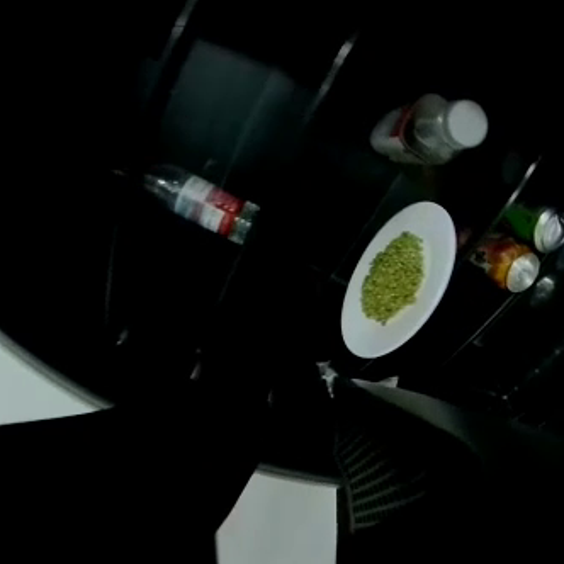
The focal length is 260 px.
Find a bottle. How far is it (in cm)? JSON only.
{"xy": [189, 196], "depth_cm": 33.5}
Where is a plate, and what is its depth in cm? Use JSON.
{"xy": [367, 337], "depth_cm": 21.3}
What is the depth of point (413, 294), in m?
0.19
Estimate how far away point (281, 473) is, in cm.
16.8
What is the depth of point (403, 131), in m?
0.23
